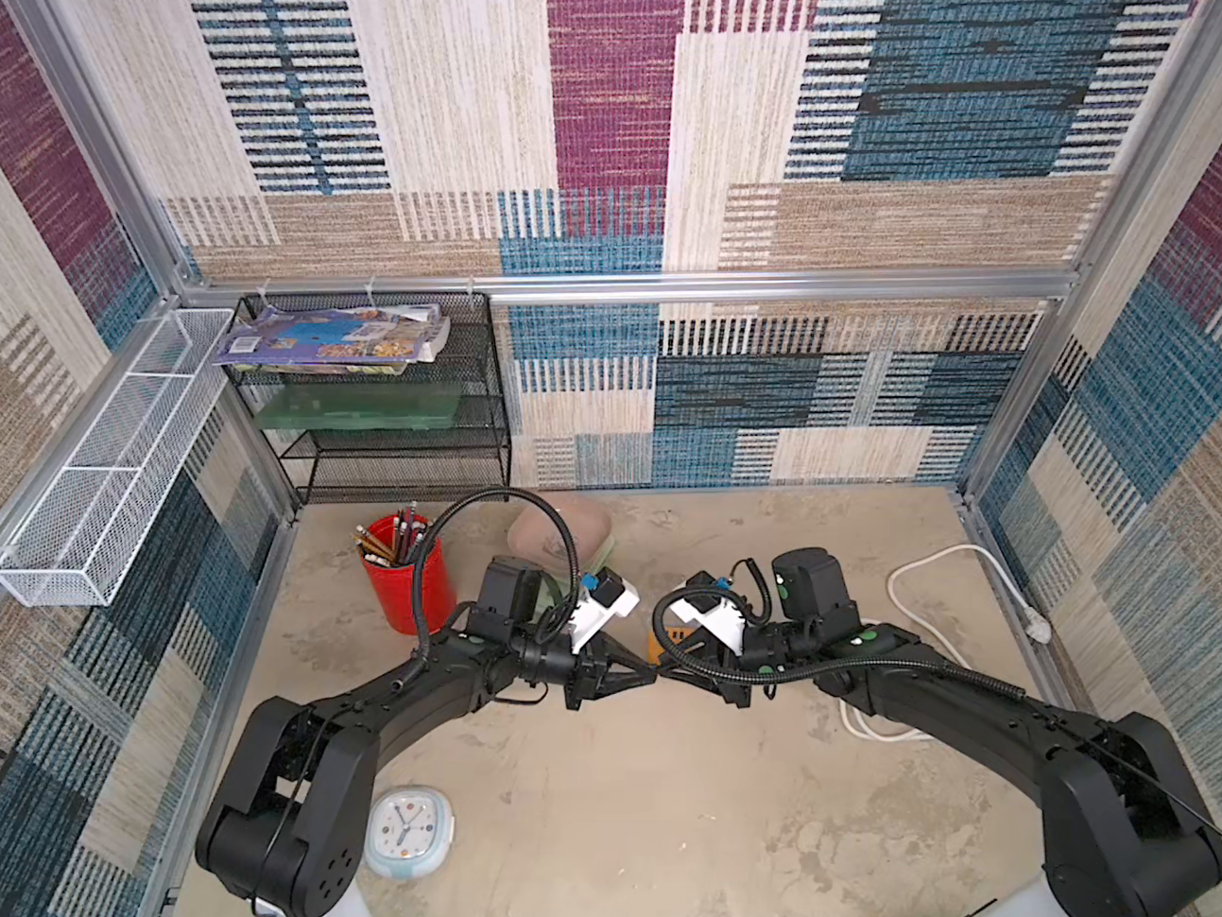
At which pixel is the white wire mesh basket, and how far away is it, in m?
(65, 552), 0.706 m
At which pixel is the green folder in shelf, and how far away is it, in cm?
(298, 406), 100.8 cm
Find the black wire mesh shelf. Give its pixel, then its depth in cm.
(438, 426), 95.1 cm
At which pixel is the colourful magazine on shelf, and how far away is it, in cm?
(384, 339), 83.0 cm
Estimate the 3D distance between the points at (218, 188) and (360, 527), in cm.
43.6
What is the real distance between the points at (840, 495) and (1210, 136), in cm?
62.3
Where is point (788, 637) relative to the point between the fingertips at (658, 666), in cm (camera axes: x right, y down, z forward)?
13.2, -4.1, -6.9
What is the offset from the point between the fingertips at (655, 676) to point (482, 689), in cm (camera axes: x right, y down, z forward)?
-17.4, -1.0, -14.1
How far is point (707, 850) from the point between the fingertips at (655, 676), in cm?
23.0
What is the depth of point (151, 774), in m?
0.893
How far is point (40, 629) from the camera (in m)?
0.725
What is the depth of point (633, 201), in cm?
88.5
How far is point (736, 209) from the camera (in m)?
0.894
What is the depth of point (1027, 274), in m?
0.959
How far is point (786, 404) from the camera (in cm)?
114.9
